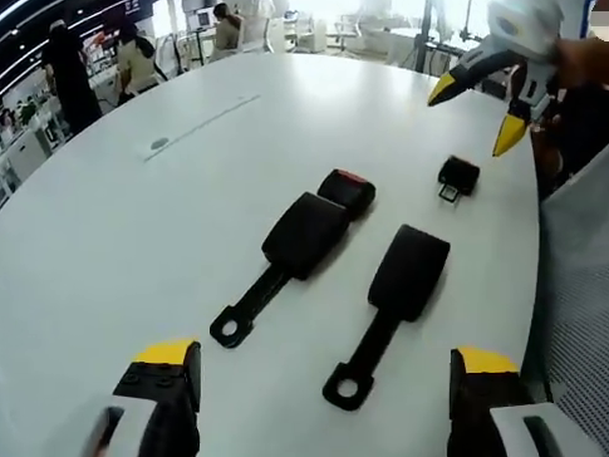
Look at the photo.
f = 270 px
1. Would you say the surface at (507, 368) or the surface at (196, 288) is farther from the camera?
surface at (196, 288)
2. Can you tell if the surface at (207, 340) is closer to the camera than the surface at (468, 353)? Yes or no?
no
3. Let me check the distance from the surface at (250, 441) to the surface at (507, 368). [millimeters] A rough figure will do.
156
